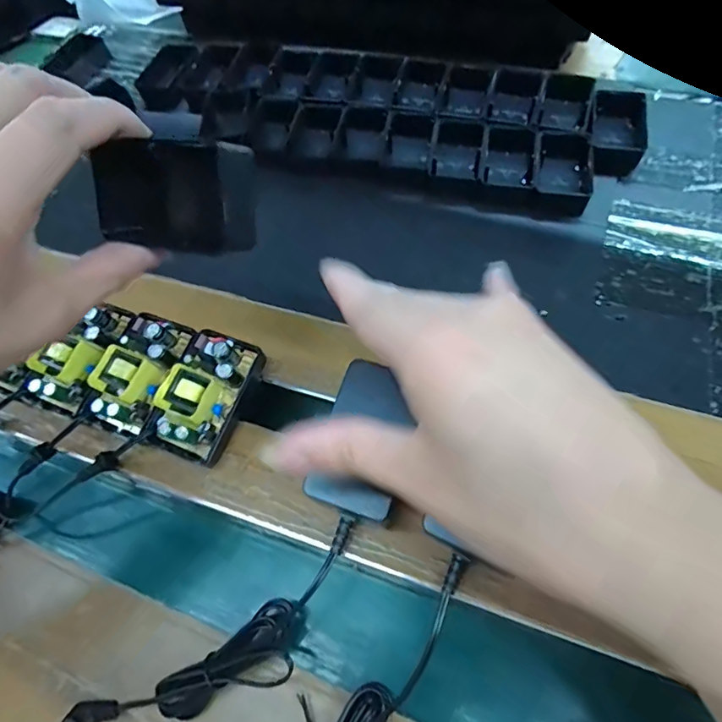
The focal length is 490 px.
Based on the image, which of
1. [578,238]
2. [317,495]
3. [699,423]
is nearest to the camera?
[317,495]

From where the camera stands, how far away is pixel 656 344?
0.34m

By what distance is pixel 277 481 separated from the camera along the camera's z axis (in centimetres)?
25.9

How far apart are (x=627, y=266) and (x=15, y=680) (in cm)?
47.5

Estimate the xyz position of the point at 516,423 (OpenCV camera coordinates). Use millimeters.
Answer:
(41, 17, 130)

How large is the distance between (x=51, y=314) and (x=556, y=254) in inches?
13.26

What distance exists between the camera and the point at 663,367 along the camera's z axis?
0.33 metres

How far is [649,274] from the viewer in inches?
14.40

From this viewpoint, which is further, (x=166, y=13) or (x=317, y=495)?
(x=166, y=13)

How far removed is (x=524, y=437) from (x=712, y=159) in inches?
16.87

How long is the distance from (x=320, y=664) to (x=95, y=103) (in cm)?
30.7

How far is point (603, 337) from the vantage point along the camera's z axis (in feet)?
1.12

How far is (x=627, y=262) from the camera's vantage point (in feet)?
1.22

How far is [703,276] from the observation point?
0.36 metres

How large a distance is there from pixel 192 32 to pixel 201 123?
0.21 m

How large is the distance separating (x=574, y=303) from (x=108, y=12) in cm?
65.8

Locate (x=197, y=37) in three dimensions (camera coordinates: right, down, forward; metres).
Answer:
(-0.200, -0.395, 0.593)

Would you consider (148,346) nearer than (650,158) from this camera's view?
Yes

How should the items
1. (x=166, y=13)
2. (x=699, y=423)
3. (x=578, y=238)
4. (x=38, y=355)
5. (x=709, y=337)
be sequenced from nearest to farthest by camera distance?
(x=699, y=423)
(x=38, y=355)
(x=709, y=337)
(x=578, y=238)
(x=166, y=13)

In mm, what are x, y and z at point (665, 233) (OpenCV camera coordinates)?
(240, -100, 383)

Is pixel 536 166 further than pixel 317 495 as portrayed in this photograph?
Yes

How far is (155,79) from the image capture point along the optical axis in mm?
516

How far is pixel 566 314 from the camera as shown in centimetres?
35.0
